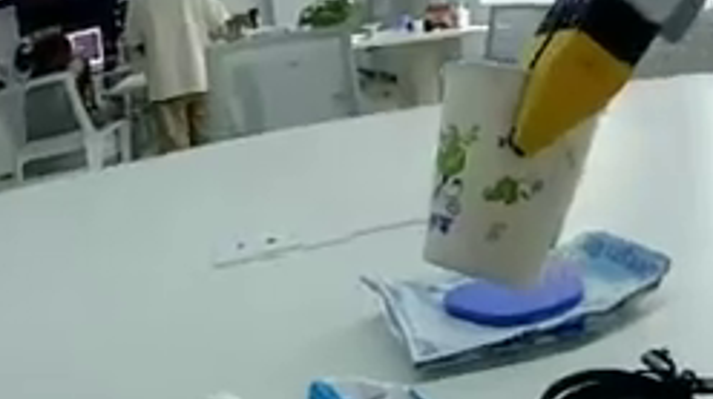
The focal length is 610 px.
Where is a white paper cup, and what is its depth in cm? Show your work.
Pixel: (501, 205)
Opposite edges: (483, 276), (523, 74)
Apparent size = sqrt((523 - 483)^2 + (276 - 74)^2) = 206 px
Actual size ≈ 8.0 cm
Distance from the camera = focal length * actual size / apparent size = 610 * 8.0 / 206 = 23.7 cm
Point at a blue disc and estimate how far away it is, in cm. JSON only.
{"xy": [495, 305], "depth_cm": 41.8}
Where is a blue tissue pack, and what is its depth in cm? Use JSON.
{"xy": [616, 268], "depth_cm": 44.6}
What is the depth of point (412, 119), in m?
1.12
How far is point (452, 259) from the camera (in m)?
0.24
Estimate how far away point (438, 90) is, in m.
3.77
